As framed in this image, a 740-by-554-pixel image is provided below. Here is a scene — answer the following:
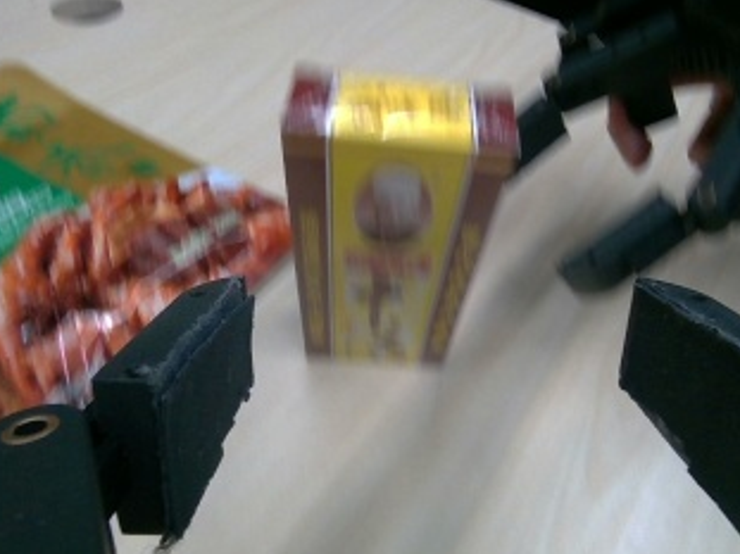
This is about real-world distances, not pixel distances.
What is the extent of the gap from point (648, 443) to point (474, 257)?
4.68 inches

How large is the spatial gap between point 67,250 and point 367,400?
0.151 metres

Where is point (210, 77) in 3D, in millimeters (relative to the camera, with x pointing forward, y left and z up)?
(348, 106, 133)

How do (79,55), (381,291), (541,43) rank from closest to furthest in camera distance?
(381,291)
(79,55)
(541,43)

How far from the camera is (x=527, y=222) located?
10.98 inches

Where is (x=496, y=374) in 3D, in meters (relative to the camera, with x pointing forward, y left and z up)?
(0.221, -0.055, -0.042)

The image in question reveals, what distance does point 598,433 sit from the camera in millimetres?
206

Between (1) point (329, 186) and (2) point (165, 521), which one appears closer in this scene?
(2) point (165, 521)

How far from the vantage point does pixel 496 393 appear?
0.215 m

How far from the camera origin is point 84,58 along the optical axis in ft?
1.156

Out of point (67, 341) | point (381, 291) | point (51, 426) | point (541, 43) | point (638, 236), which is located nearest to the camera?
point (51, 426)

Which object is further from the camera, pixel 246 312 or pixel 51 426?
pixel 246 312

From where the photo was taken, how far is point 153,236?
0.243m

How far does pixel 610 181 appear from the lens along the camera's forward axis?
12.01 inches

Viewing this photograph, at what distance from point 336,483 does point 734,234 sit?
0.851 ft

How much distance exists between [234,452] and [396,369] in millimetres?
72

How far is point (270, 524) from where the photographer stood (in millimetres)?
181

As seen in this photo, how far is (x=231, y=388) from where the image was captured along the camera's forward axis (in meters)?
0.087

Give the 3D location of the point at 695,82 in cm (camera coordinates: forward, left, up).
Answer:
(17.9, -11.7, 7.0)

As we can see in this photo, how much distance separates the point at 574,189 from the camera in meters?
0.299

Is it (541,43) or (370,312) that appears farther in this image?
(541,43)

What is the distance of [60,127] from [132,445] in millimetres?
297

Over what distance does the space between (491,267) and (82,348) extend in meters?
0.184
